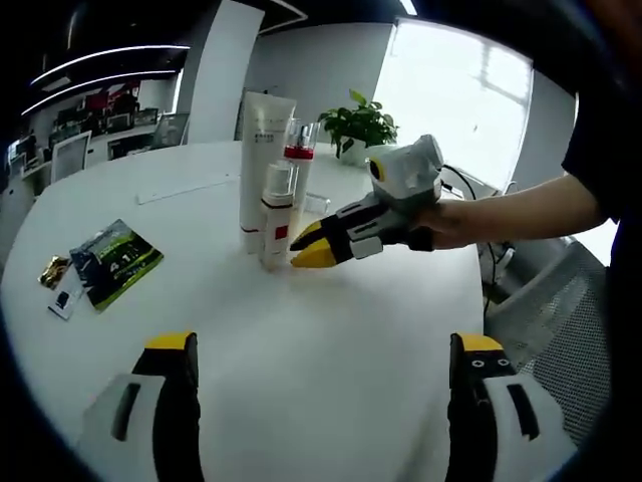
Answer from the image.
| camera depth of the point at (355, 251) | 212 millimetres |
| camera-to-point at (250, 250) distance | 255 millimetres |
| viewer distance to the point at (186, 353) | 71 millimetres |
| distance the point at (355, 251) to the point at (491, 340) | 152 millimetres |
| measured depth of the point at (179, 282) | 183 millimetres |
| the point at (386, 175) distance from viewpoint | 201 millimetres |
